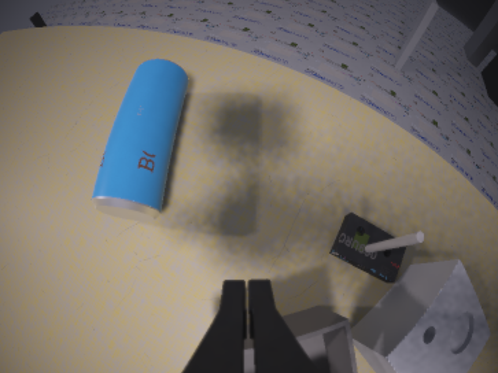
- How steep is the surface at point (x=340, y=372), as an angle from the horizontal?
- 90°
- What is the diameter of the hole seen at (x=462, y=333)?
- 3.2 centimetres
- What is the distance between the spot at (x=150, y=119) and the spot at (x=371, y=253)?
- 19.0 centimetres
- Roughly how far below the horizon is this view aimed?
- 70°
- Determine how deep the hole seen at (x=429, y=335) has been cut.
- 1.0 centimetres
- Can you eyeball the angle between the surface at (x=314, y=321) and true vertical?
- 0°
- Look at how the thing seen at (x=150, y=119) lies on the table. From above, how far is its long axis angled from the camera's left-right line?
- 87°
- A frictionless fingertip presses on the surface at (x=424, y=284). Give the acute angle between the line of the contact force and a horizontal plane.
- 0°
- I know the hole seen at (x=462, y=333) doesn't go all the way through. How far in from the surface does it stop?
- 0.5 centimetres
